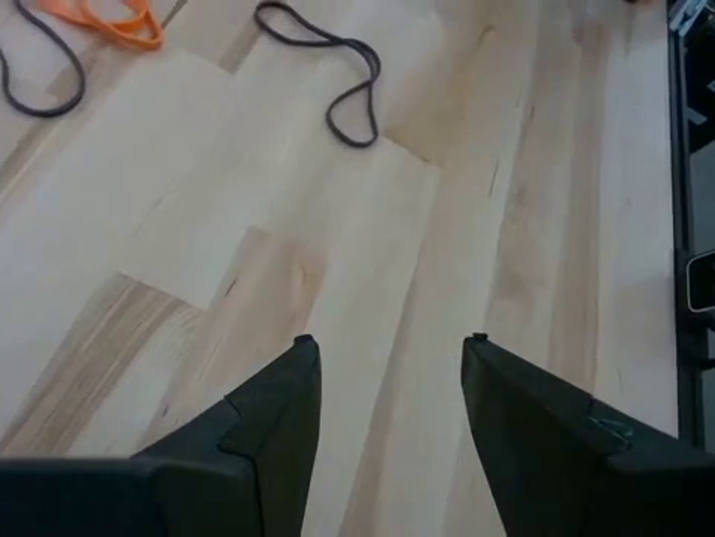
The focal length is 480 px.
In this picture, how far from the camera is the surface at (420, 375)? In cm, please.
23.8cm from the camera.
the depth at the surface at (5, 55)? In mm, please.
Roughly 219mm.
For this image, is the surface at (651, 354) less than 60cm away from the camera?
Yes
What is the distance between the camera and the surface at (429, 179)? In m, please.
Looks like 0.288m.
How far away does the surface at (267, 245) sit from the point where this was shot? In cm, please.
It's 23.3cm away.
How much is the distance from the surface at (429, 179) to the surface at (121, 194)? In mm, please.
About 167mm.
